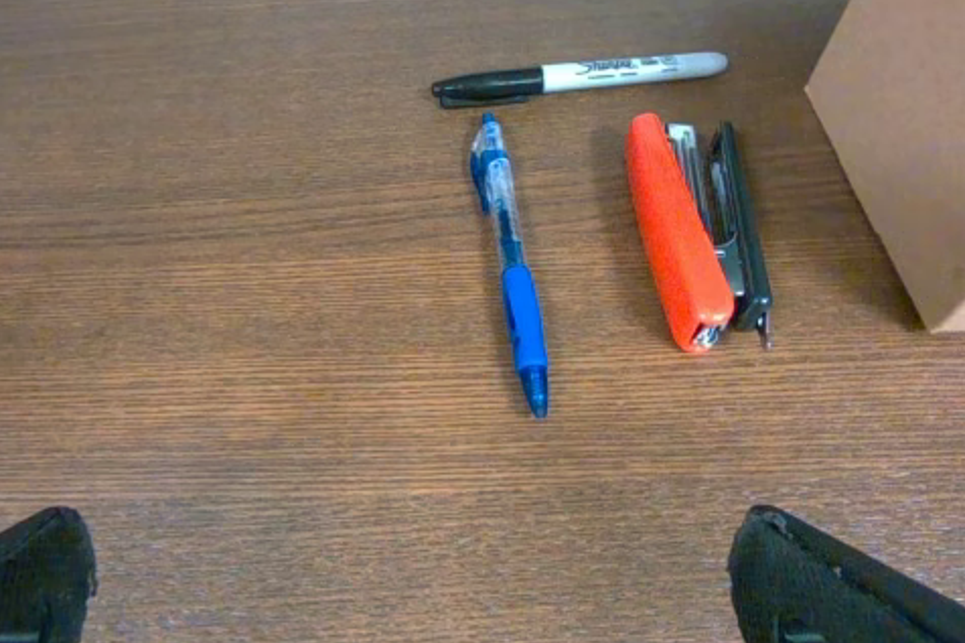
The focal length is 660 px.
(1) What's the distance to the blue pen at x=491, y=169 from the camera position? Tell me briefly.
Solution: The depth of the blue pen at x=491, y=169 is 10.7 inches.
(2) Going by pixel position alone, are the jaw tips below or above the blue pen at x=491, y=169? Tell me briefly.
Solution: The jaw tips appear below the blue pen at x=491, y=169 in the picture.
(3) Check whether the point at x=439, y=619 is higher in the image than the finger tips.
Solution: No.
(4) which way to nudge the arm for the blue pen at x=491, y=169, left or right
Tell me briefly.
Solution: Compared with the jaws, the blue pen at x=491, y=169 is off to the right.
